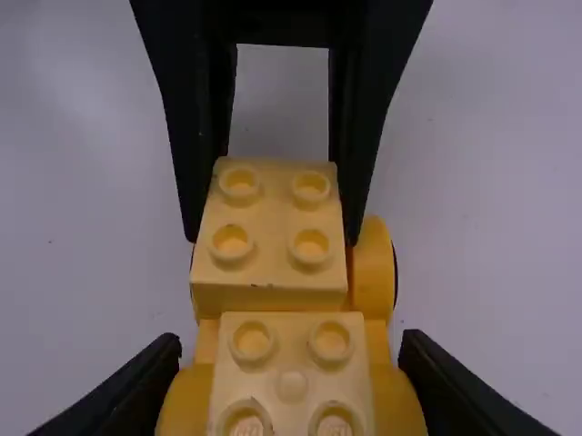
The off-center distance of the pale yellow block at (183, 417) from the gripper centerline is 22 millimeters to the left.
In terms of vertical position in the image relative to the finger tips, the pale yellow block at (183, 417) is further down.
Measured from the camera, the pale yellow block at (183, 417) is 69 millimeters away.
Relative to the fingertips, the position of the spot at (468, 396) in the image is lower.
